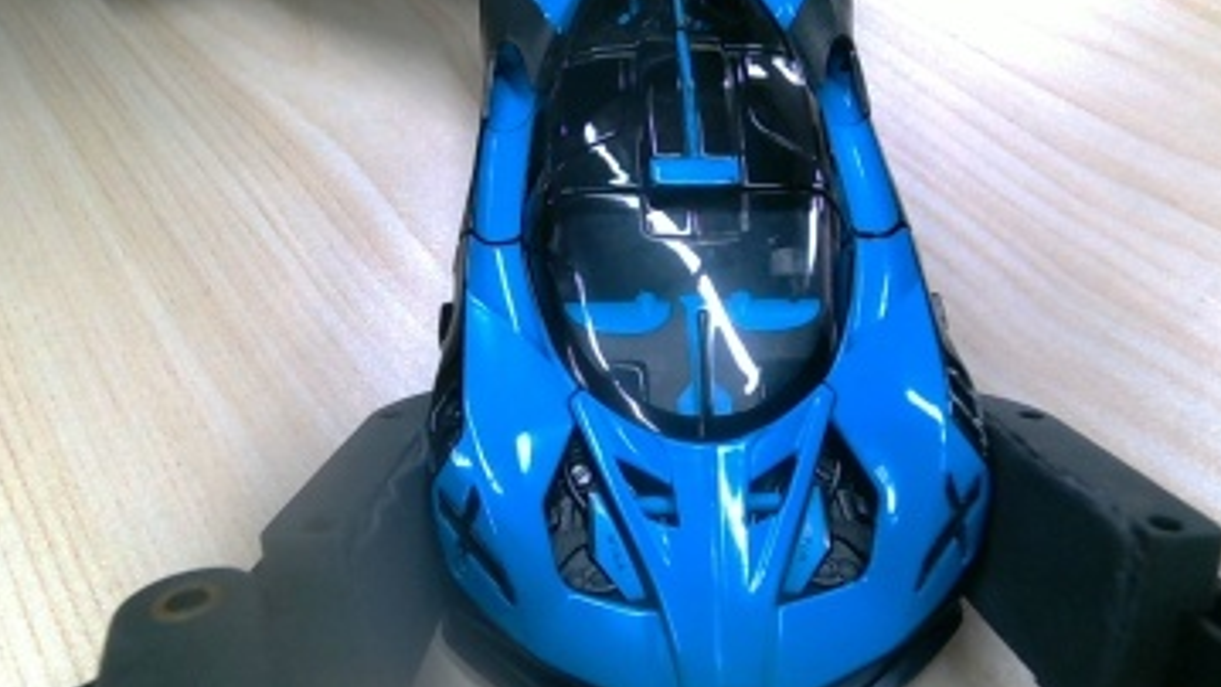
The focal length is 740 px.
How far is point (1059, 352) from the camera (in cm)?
12.2
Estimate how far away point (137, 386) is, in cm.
12.0
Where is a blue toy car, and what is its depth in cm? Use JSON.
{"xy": [709, 443], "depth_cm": 7.7}
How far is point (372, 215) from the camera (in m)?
0.138
